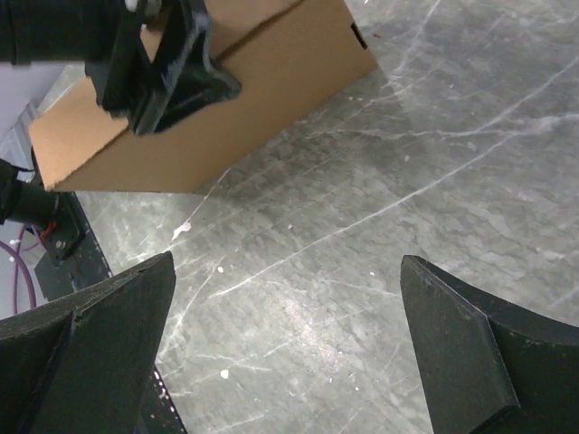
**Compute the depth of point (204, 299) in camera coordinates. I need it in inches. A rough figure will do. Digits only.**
17

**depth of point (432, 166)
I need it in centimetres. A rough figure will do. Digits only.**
34

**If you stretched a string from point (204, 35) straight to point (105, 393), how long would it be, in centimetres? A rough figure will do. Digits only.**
16

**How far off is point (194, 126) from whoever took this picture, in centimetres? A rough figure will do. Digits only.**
33

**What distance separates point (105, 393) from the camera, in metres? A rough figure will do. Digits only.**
0.10

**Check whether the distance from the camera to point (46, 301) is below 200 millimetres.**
no

